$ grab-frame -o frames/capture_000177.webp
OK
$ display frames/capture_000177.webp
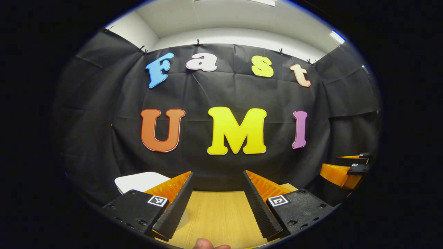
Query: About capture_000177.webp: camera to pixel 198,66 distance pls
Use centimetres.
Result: 67.3 cm
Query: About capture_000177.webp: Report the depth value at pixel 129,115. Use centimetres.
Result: 57.3 cm
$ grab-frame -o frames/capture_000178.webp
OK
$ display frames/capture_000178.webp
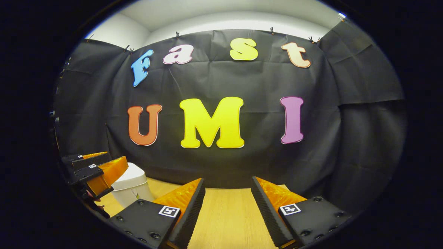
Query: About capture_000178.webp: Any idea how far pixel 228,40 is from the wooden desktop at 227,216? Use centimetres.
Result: 123.3 cm
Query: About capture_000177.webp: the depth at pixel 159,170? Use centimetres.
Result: 56.7 cm
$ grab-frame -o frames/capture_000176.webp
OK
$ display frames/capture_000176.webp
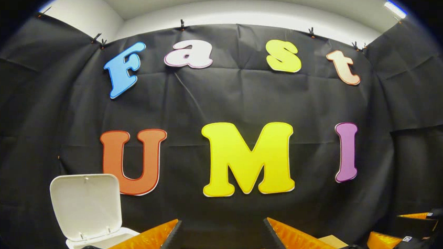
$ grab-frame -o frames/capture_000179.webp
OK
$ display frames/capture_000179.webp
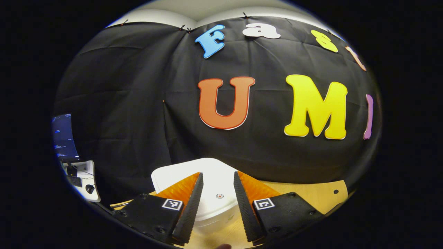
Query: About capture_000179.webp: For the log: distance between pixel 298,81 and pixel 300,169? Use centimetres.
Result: 45.6 cm
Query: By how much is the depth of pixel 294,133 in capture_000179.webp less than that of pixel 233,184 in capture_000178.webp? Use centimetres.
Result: 30.8 cm
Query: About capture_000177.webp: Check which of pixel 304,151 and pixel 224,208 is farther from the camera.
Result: Pixel 304,151
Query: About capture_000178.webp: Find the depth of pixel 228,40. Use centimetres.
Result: 66.8 cm
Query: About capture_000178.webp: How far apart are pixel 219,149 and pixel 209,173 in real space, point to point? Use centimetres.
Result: 19.0 cm
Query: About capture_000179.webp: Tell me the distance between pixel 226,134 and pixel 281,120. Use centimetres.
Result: 26.5 cm
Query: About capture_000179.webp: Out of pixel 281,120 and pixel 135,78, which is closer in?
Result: Pixel 281,120
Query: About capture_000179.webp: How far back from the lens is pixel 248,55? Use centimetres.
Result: 44.4 cm
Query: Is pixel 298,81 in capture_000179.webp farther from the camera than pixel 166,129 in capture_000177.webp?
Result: No
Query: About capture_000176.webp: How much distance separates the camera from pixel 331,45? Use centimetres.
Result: 71.3 cm
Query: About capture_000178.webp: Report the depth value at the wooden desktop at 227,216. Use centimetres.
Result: 41.9 cm
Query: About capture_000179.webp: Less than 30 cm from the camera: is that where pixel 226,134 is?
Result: No
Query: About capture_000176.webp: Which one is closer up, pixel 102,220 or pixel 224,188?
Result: Pixel 102,220
